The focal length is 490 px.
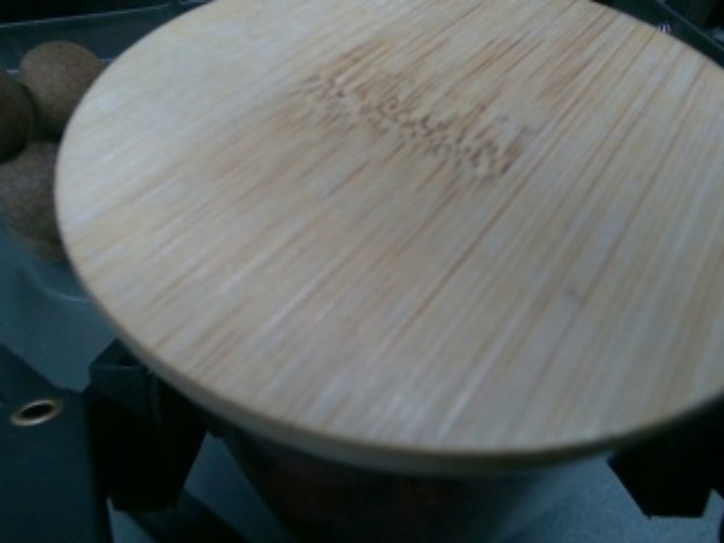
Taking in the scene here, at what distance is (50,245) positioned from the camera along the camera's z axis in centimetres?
12.2

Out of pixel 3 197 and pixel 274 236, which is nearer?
pixel 274 236

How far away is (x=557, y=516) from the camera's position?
0.344ft

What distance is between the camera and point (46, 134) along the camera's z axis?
0.110m

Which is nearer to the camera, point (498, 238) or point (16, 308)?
point (498, 238)

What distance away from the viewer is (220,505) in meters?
0.106

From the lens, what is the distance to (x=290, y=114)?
0.146 ft

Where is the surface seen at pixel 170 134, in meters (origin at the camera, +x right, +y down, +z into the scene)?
(-0.017, -0.012, 0.043)

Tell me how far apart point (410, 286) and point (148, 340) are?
1.8 cm

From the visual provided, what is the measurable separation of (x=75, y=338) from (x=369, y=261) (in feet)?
0.401

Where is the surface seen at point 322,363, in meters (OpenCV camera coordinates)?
(-0.003, 0.006, 0.031)

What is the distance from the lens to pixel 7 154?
10.6 centimetres

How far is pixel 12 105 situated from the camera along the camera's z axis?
10.1cm

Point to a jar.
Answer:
[342, 498]

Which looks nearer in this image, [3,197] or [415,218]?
[415,218]

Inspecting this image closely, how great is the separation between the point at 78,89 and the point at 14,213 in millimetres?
33

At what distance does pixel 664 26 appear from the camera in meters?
0.209
